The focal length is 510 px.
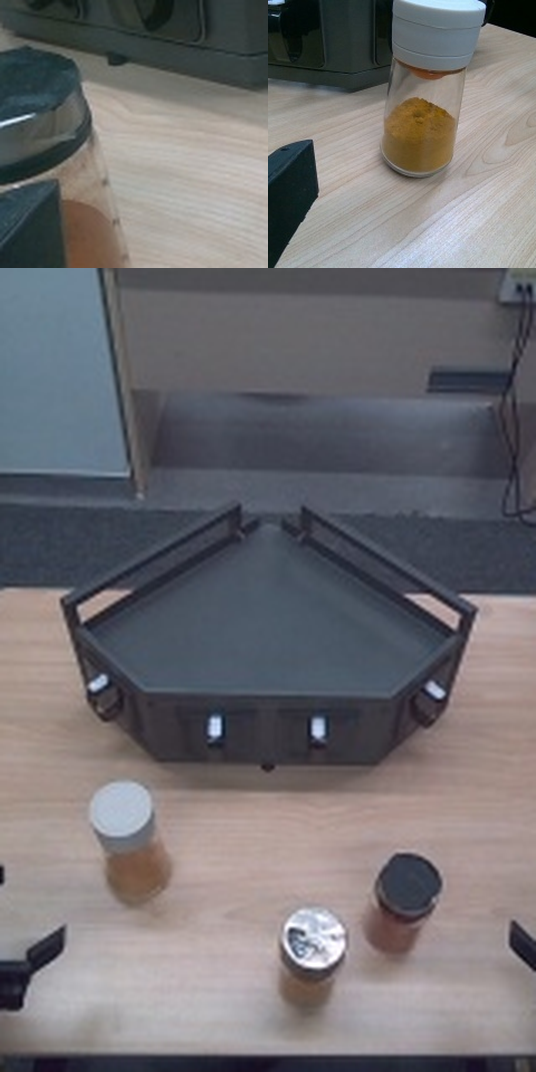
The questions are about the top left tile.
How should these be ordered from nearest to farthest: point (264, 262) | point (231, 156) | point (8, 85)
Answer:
point (8, 85), point (264, 262), point (231, 156)

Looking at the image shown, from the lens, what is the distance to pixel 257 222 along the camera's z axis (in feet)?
0.83

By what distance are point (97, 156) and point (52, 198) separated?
0.10 m

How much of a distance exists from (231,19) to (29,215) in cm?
27.3

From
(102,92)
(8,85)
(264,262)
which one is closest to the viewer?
(8,85)

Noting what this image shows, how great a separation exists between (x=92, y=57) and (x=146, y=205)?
0.20m

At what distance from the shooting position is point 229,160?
0.972ft

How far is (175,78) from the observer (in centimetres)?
38.9

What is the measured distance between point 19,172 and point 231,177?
0.475ft

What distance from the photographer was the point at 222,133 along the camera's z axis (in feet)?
1.05

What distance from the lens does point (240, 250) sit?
24.1cm

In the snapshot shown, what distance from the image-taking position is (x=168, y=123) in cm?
33.8

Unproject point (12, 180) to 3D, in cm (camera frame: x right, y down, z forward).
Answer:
(-3.8, 1.5, 17.3)

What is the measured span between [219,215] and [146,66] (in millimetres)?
180

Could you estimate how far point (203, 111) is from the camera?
344 millimetres

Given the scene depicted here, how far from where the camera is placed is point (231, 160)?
11.65 inches

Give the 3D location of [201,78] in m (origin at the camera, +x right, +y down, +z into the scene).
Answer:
(0.051, -0.041, 0.381)

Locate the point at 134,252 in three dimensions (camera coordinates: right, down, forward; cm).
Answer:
(0.1, 5.9, 25.4)

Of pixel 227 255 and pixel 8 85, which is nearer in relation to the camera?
pixel 8 85

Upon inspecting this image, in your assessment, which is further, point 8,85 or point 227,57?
point 227,57

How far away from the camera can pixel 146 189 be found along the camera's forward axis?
11.34 inches

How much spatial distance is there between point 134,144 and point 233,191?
7.7 cm

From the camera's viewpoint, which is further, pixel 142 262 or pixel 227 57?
pixel 227 57
